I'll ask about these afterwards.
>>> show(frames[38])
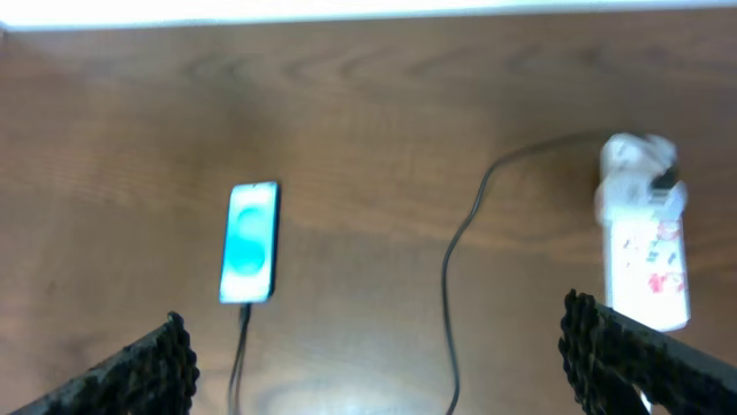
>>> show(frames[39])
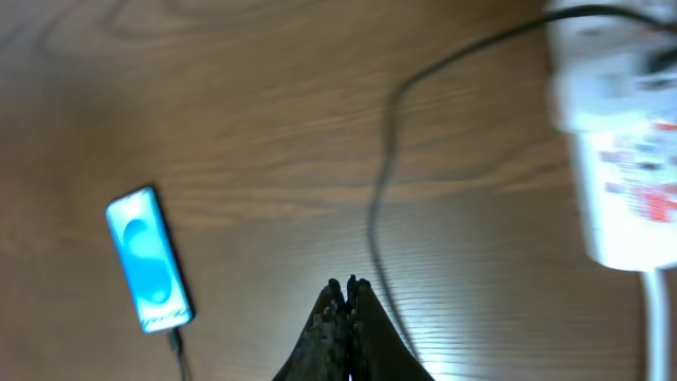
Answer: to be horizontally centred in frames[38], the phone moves right.
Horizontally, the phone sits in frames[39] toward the left.
